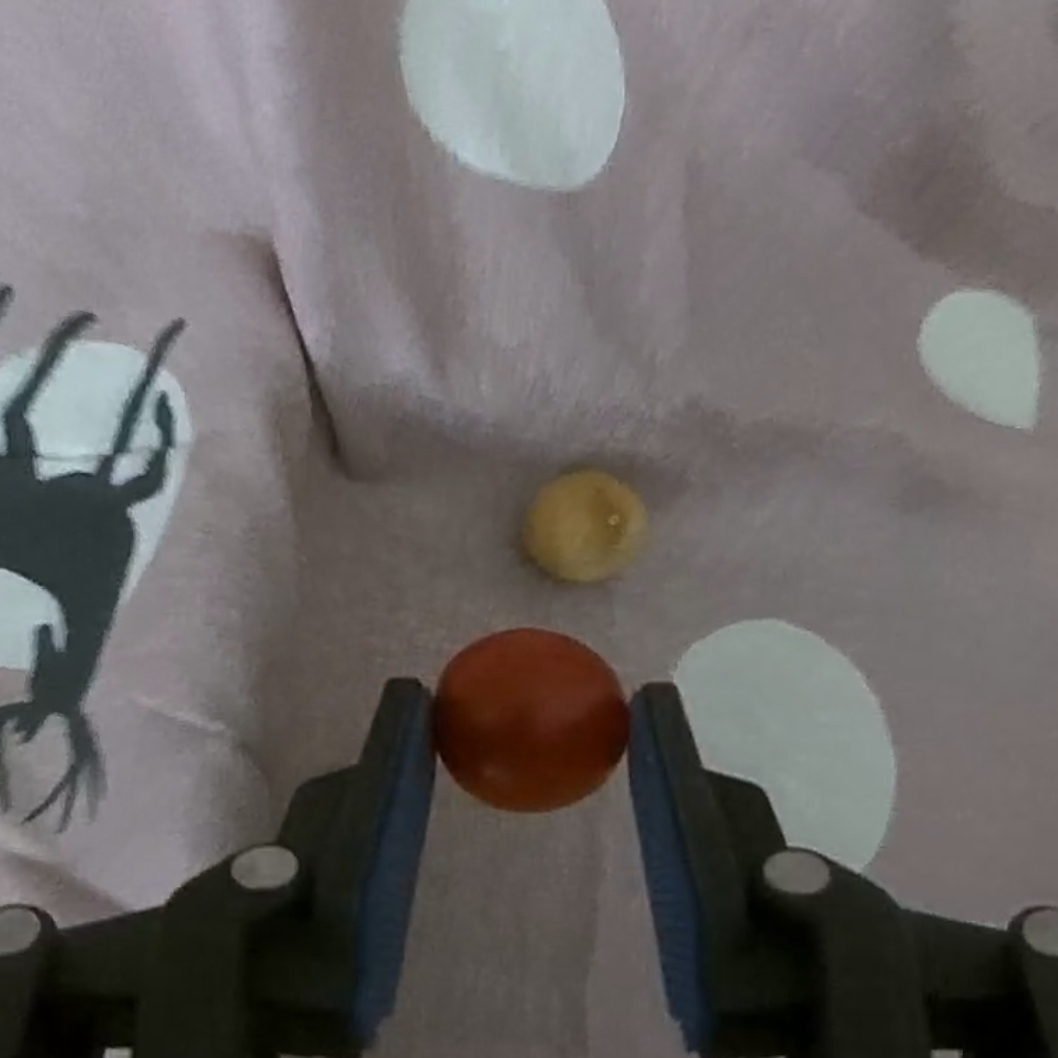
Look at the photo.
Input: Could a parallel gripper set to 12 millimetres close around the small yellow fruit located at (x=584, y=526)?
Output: No.
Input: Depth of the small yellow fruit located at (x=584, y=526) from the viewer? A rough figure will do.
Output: Around 187 millimetres.
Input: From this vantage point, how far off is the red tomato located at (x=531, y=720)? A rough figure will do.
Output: Around 113 millimetres.
